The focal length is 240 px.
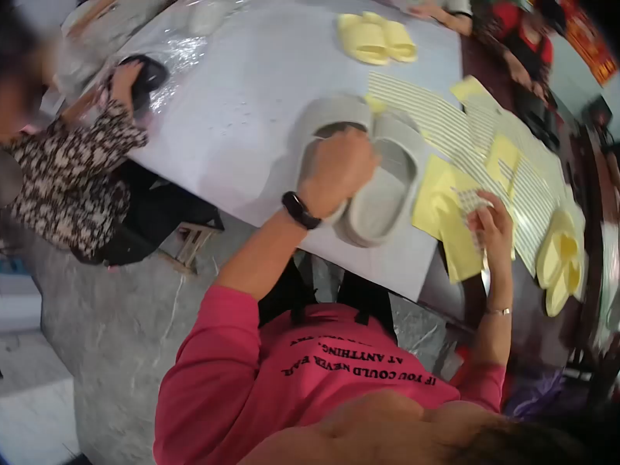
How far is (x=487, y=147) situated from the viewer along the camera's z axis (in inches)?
16.30

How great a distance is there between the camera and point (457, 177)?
38.7cm

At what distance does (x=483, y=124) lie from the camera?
42.7 cm

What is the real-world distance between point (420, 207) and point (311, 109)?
256 millimetres

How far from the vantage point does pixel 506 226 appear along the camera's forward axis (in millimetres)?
285

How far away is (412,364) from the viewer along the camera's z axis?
0.841 ft

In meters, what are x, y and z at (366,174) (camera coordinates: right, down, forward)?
(0.080, -0.082, 0.324)

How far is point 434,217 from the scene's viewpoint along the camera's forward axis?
0.37 m

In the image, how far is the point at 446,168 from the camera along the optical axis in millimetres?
390

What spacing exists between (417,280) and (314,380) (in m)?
0.24

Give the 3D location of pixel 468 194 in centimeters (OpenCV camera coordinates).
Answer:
(31.0, -7.4, 38.4)

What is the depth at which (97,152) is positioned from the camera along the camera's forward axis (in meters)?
0.28

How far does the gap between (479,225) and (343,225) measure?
9.40 inches

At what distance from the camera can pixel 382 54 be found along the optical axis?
1.378 feet

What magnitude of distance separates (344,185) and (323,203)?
1.46 inches

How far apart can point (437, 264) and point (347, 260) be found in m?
0.16

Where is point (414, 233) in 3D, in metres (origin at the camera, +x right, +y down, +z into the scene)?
(0.171, 0.000, 0.362)
